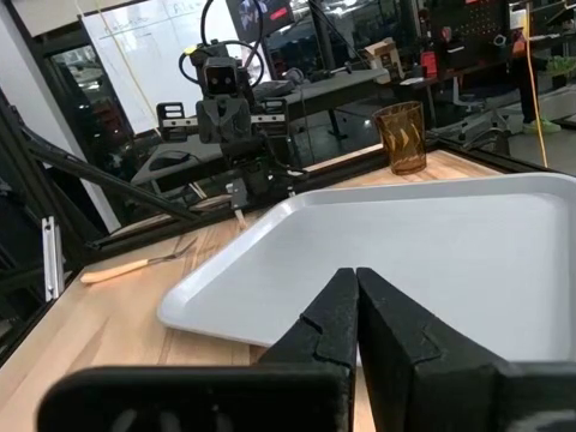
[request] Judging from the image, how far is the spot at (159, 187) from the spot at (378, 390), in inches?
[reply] around 42.5 inches
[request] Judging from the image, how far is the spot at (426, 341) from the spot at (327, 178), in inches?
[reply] around 27.7 inches
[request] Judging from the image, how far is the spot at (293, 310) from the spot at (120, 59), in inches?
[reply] around 118.1 inches
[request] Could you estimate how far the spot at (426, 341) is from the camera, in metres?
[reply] around 0.063 metres
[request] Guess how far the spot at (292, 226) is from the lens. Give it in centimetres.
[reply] around 62.3 centimetres
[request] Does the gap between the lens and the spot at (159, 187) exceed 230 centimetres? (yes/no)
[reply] no
